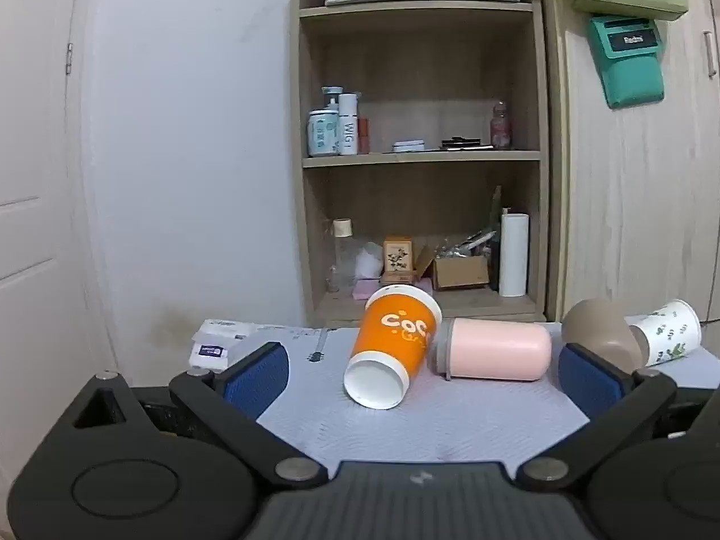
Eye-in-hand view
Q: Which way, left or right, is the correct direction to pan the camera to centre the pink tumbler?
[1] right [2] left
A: [1] right
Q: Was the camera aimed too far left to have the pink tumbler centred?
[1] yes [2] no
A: [1] yes
